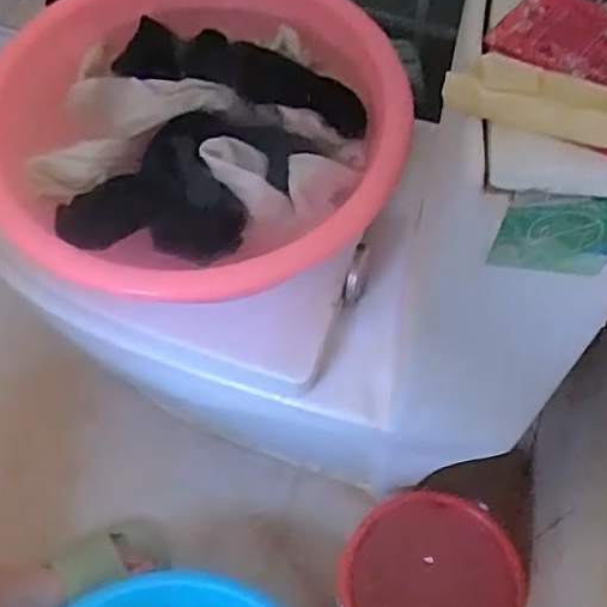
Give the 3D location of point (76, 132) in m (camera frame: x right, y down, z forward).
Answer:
(-0.214, -0.161, 0.689)

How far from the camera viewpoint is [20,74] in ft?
2.180

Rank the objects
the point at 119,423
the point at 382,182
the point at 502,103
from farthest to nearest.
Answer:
the point at 119,423 > the point at 382,182 > the point at 502,103

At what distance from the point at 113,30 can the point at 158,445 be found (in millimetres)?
619

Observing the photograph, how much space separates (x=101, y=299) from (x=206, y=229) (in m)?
0.127

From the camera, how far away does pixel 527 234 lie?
0.381 m

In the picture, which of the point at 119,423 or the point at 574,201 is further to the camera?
the point at 119,423

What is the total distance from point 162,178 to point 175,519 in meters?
0.592

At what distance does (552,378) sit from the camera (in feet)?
1.791

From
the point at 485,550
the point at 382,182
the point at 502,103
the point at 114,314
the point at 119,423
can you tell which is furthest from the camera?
the point at 119,423

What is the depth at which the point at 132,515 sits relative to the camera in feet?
3.498

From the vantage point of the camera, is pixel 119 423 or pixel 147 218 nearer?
pixel 147 218

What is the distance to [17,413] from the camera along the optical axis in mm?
1160

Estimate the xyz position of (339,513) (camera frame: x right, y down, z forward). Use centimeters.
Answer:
(5.3, 30.9, 104.6)

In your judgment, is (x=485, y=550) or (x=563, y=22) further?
(x=485, y=550)

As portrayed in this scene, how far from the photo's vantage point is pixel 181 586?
86.9 centimetres

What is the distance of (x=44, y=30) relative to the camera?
0.685 metres

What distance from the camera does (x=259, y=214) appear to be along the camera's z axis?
0.645m

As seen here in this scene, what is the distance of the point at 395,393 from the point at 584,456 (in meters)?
0.521

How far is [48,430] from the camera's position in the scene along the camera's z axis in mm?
1127

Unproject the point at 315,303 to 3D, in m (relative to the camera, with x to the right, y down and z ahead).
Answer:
(0.012, 0.000, 0.706)

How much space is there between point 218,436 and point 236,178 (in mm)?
562

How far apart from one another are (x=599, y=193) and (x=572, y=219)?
24 mm
